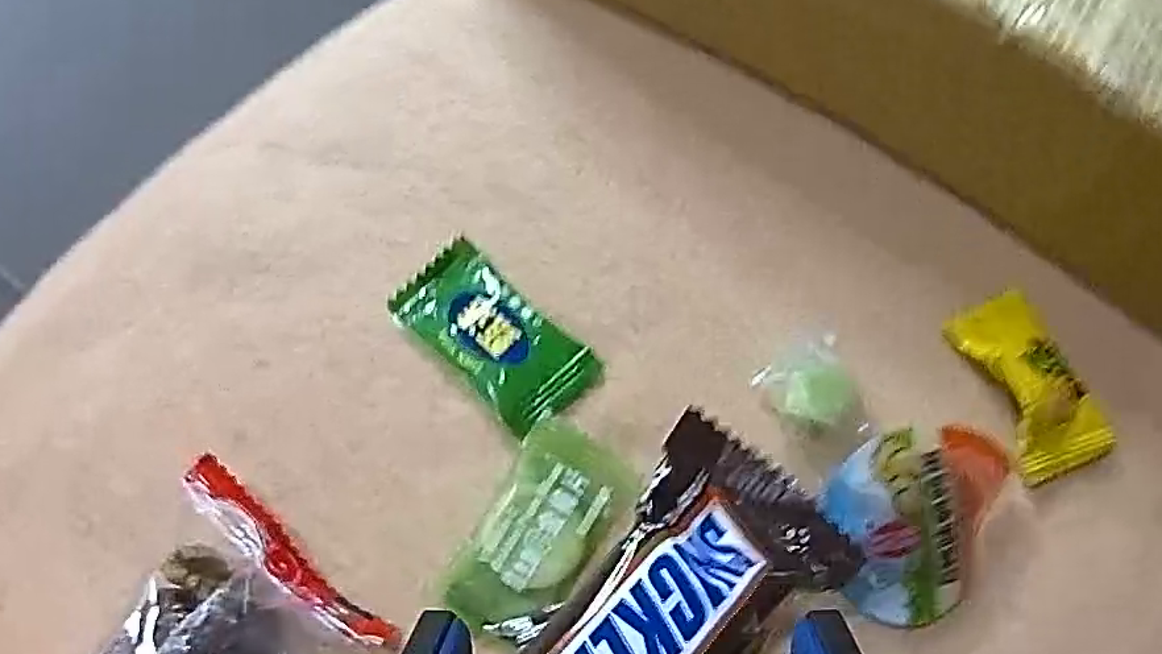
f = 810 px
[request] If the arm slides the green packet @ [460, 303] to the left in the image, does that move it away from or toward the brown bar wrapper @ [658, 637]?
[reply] away from
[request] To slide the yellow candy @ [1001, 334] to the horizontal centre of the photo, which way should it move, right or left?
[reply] left
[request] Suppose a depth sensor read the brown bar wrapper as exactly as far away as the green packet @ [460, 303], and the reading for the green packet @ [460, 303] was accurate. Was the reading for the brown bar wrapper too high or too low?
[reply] too high
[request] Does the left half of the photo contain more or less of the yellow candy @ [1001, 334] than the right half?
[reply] less
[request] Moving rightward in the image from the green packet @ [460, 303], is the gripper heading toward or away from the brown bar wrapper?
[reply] toward
